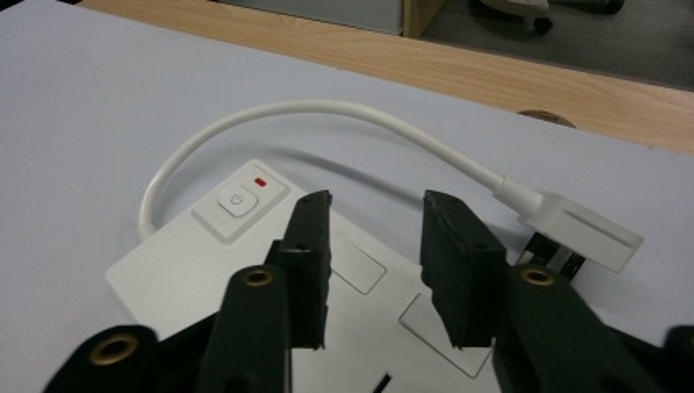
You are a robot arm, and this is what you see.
**Question:** Camera distance of the flat plug at x=586, y=234? Tell me briefly.
**Answer:** Close to 5.1 in.

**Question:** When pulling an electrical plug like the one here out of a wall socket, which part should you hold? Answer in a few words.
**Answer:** The plug body, not the cord

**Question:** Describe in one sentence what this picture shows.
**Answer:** Two black gripper fingers are over a white power strip with a cord and plug, lying on a pale surface with a wood-coloured edge behind it.

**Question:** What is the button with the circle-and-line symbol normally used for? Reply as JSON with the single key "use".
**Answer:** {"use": "switching the power on or off"}

**Question:** Looking at this photo, is the white power strip at x=203, y=252 or the spot at pixel x=218, y=351 farther from where the picture was taken? Tell me briefly.
**Answer:** Farther: the white power strip at x=203, y=252

